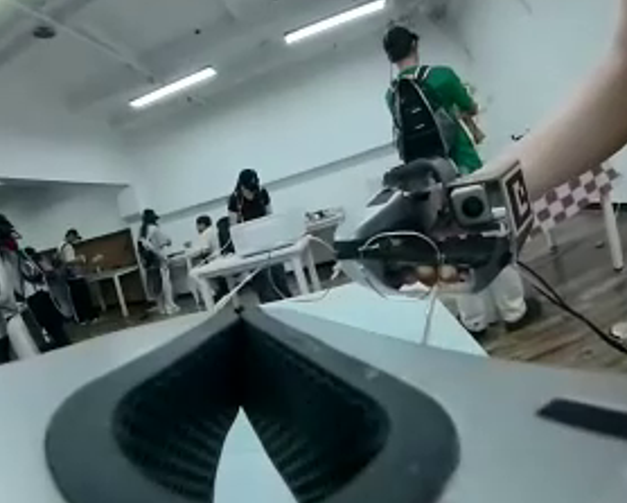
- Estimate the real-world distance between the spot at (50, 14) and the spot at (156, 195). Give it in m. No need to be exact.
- roughly 3.2 m
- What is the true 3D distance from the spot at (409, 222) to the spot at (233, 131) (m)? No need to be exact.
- roughly 4.9 m
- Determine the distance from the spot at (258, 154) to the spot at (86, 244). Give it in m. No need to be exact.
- roughly 3.1 m
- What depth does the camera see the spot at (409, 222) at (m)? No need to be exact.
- roughly 0.3 m
